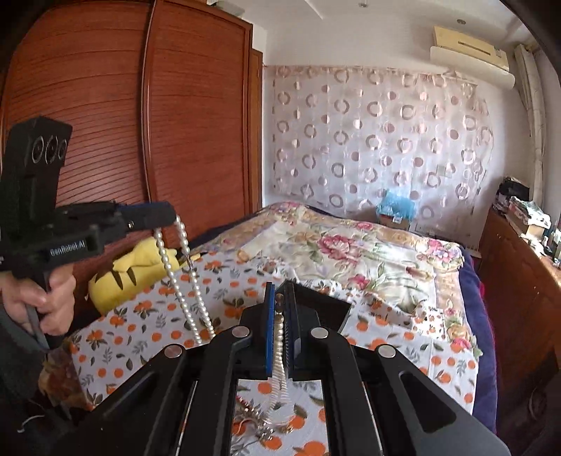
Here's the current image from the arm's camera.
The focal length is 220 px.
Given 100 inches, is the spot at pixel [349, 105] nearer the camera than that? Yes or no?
Yes

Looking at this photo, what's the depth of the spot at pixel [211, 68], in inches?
Maybe 34.1 inches.

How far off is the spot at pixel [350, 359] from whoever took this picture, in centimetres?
Somewhere near 6.2 centimetres.

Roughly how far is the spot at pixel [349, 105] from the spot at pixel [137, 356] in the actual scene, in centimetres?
Best guess: 219.2 centimetres.

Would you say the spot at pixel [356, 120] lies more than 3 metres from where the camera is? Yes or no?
No

